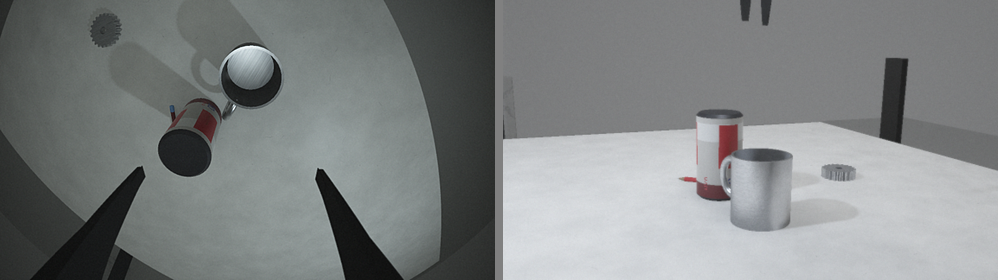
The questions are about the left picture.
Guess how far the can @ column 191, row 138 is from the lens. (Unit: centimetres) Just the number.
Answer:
23.4
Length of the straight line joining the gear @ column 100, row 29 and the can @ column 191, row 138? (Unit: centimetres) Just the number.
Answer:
24.7
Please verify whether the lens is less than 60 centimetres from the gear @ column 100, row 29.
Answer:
Yes
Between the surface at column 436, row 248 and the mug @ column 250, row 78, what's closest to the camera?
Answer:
mug @ column 250, row 78
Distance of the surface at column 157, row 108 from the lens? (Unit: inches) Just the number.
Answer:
13.6
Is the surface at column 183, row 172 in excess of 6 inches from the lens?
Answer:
Yes
